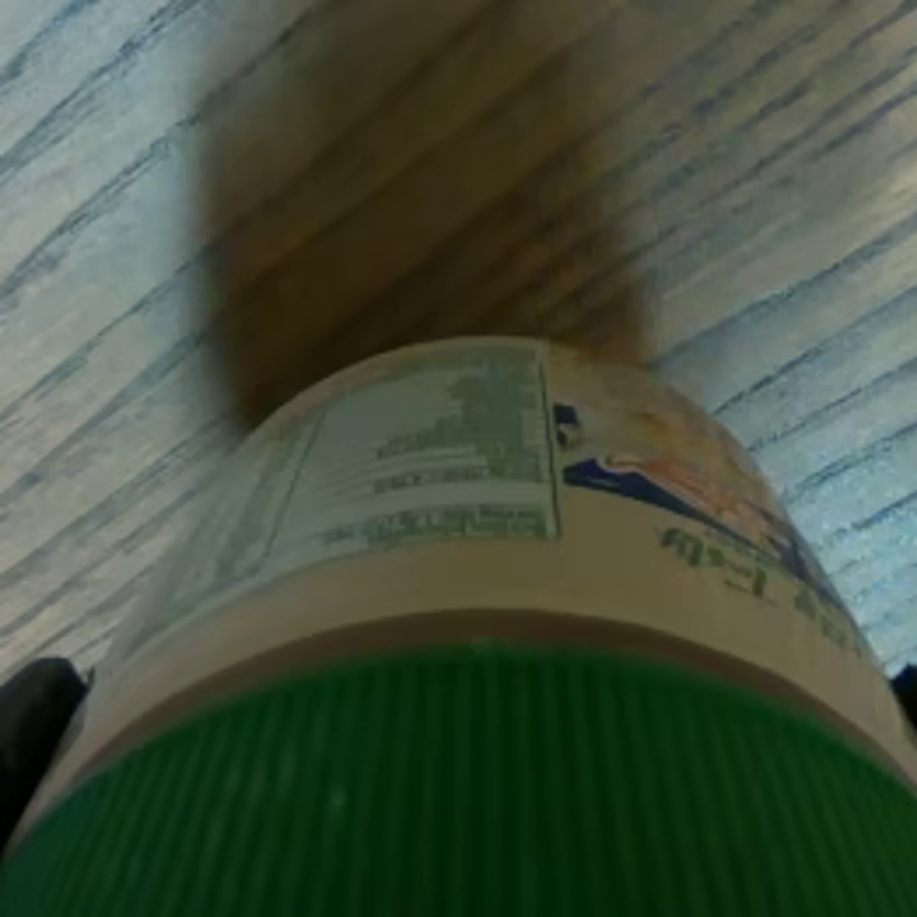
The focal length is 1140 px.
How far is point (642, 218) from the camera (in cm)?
13.8
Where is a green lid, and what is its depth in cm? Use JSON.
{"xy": [484, 789], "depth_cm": 5.9}
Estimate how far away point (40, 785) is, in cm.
7.9
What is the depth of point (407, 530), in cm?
7.9
